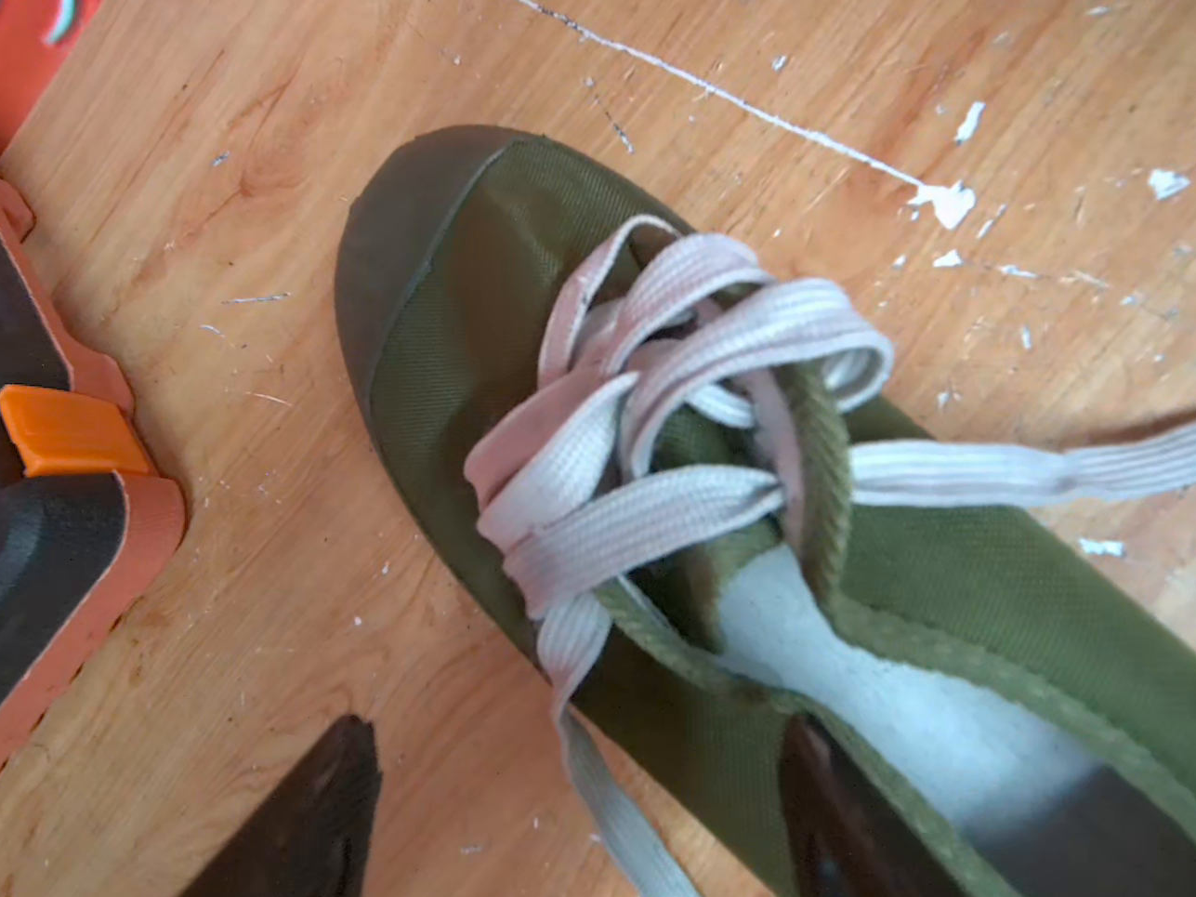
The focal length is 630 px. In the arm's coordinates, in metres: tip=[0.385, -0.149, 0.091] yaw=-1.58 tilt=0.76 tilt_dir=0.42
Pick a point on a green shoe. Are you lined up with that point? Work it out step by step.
Green shoe: at (664, 476)
Going straight down, the gripper lands at: (680, 653)
Gap right in the picture ≈ 0.017 m (as if seen from straight overhead; perspective puts the point's pixel left of the landing spot)
Gap up in the picture ≈ 0.037 m
Picture right, in the arm's axes = (cos(yaw), sin(yaw)) = (cos(-1.58), sin(-1.58)) = (-0.009, -1.000)
Picture up, in the arm's axes = (-sin(yaw), cos(yaw)) = (1.000, -0.009)
Move = gap right × picture right + gap up × picture up = 0.017 × (-0.009, -1.000) + 0.037 × (1.000, -0.009) = (0.037, -0.017) m
Target = tip + move = (0.385, -0.149) + (0.037, -0.017) = (0.422, -0.166) m
Length of the move = √(0.037² + (-0.017)²) = 0.041 m
Lined up (within 0.02 m)? 0.041 ≥ 0.02, so no
